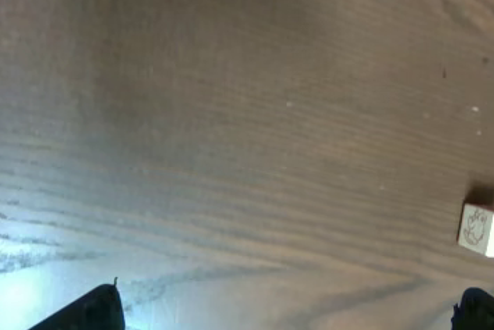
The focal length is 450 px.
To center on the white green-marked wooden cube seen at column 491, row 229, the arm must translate right.
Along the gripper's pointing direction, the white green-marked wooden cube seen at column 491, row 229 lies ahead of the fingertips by 17.9 cm.
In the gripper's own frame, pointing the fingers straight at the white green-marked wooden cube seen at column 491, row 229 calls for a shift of 13.6 cm right and 10.8 cm down.
